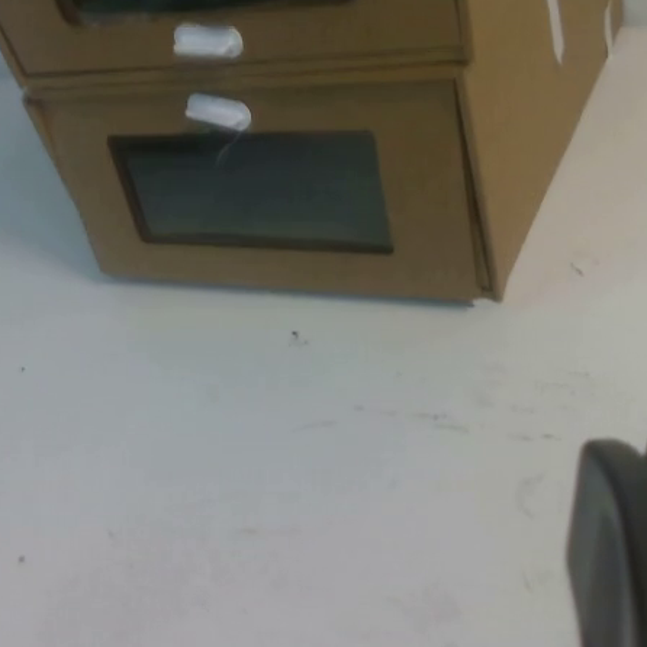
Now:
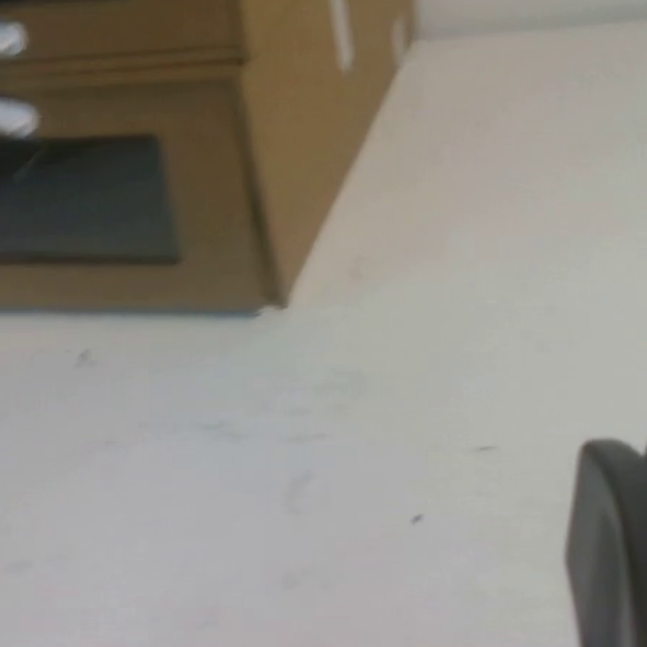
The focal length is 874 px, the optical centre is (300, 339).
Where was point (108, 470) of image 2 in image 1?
[322, 457]
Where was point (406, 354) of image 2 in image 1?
[639, 360]
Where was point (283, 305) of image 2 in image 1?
[498, 298]
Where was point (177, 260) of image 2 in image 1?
[390, 249]
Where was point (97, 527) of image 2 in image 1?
[314, 514]
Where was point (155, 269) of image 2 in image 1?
[371, 255]
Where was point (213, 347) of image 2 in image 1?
[426, 338]
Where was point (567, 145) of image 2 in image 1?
out of view
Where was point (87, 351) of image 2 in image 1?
[299, 334]
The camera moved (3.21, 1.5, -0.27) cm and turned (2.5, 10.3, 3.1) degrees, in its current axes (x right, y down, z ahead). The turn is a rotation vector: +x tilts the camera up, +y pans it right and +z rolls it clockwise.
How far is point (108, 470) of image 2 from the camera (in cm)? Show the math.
Match in image 1: (322, 457)
Lens distortion: small
Without the rotation = (322, 457) rotated by (-2.5, -10.3, -3.1) degrees = (171, 501)
Disparity in x = 171 - 108 = 63 px
Pixels from centre = 171 - 300 = -129 px
Depth = (focal length · move right - pixels from centre · move ahead) / disparity = (874 · 3.21 - (-129) · (-0.27)) / 63 = (2805.54 - 34.83) / 63 = 2770.71 / 63 = 44.0 cm
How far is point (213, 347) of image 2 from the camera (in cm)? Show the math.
Match in image 1: (426, 338)
Lens distortion: small
Without the rotation = (426, 338) rotated by (-2.5, -10.3, -3.1) degrees = (269, 374)
Disparity in x = 269 - 213 = 56 px
Pixels from centre = 269 - 300 = -31 px
Depth = (focal length · move right - pixels from centre · move ahead) / disparity = (874 · 3.21 - (-31) · (-0.27)) / 56 = (2805.54 - 8.37) / 56 = 2797.17 / 56 = 49.9 cm
